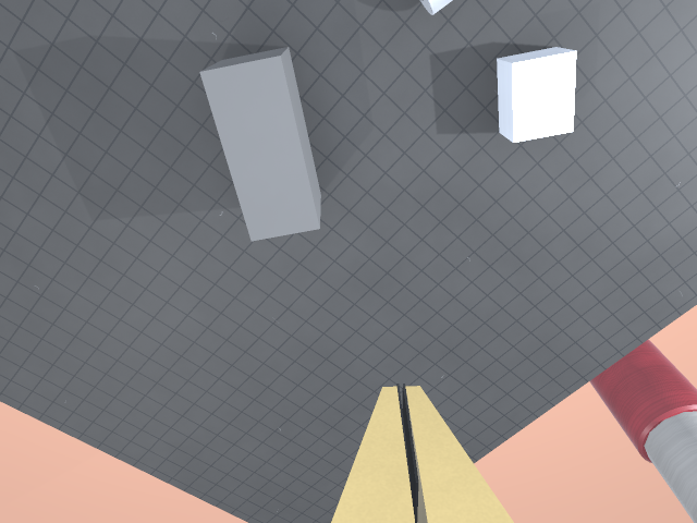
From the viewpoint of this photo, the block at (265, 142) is 30.6 centimeters away.
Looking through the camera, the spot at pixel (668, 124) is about 38.0 centimeters away.
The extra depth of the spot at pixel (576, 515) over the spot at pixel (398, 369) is 149.6 centimeters.
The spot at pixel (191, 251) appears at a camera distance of 41.4 centimeters.
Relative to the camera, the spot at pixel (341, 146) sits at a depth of 37.7 centimeters.
